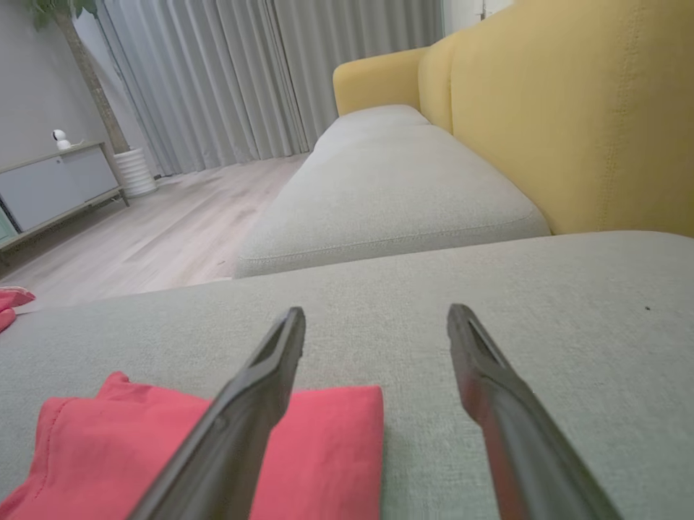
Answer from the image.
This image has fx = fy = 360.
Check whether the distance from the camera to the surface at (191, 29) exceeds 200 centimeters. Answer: yes
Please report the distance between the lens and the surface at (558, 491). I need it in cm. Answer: about 5 centimeters
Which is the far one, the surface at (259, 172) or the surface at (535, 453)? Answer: the surface at (259, 172)
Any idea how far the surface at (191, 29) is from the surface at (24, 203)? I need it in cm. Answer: about 218 centimeters
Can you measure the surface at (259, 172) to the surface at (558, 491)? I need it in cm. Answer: about 332 centimeters
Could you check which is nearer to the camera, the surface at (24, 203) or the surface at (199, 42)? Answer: the surface at (24, 203)
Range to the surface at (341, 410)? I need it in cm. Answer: about 19 centimeters
